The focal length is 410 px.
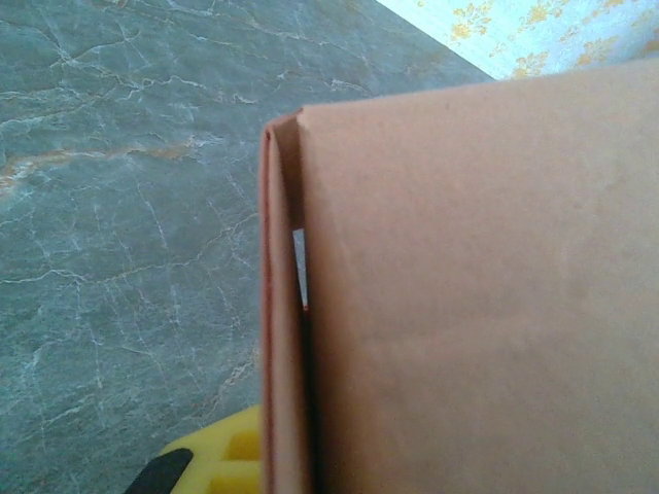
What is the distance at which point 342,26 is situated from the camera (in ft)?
1.117

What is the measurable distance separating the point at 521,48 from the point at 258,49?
0.415m

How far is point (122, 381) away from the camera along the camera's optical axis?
13.6cm

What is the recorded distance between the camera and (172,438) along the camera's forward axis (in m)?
0.138

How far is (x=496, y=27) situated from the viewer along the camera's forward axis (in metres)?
0.478

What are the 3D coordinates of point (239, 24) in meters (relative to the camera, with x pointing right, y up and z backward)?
(-0.054, 0.142, -0.256)

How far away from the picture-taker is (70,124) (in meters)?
0.162

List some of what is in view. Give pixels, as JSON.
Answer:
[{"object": "paper box", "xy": [464, 287]}]

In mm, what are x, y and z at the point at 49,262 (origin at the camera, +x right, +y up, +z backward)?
(-94, -5, -137)

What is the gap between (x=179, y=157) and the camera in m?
0.187

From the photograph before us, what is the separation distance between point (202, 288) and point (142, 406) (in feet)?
0.162

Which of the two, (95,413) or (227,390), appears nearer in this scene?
(95,413)

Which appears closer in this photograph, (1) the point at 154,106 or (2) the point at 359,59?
(1) the point at 154,106

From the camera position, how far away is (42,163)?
0.489 feet

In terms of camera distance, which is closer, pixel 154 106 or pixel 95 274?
pixel 95 274

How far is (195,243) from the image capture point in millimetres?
174

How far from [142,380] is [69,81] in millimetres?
127

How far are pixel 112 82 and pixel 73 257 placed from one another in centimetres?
8.8
